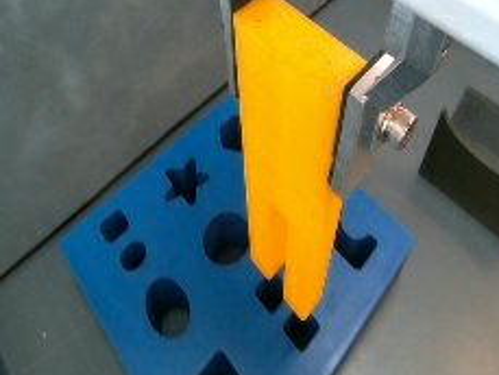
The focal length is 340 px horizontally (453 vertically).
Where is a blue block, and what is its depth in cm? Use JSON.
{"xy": [166, 251], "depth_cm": 29.8}
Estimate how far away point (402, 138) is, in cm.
11.5
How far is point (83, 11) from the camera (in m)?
0.371
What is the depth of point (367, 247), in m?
0.316
